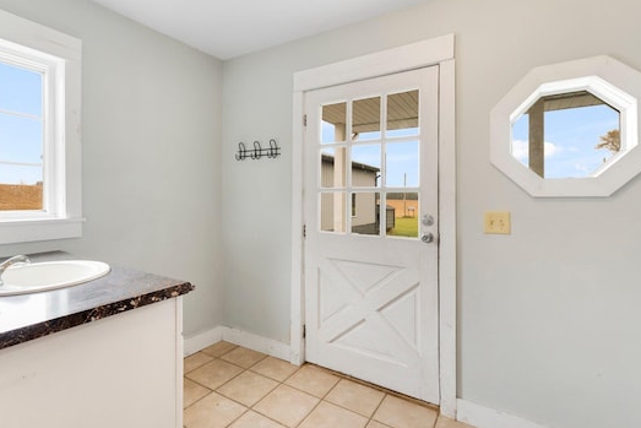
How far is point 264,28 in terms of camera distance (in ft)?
7.27

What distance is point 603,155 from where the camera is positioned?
1.60 m

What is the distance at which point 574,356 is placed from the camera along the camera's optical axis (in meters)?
1.65

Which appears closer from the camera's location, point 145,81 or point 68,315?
point 68,315

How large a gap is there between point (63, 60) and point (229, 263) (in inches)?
69.3

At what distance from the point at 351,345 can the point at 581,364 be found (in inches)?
47.7

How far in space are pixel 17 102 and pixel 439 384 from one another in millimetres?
2813

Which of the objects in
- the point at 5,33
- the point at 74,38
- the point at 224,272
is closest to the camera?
the point at 5,33

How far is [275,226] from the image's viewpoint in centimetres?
249

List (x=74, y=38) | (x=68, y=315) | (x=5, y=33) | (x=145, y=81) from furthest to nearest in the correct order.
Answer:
(x=145, y=81), (x=74, y=38), (x=5, y=33), (x=68, y=315)

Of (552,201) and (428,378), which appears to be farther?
(428,378)

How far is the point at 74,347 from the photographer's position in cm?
89

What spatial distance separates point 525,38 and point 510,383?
5.84ft

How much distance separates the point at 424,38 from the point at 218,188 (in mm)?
1871

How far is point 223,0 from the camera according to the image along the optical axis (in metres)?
1.89

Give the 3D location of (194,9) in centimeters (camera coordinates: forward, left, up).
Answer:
(197, 80, 128)

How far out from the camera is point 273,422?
1.77 m

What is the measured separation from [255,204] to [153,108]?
1.00 meters

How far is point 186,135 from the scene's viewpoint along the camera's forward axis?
7.98 ft

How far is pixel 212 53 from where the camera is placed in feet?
8.41

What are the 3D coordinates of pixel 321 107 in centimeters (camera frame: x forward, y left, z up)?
(231, 0, 76)

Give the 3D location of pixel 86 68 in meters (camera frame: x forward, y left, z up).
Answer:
(1.82, 1.39, 0.86)

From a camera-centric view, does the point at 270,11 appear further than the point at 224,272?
No
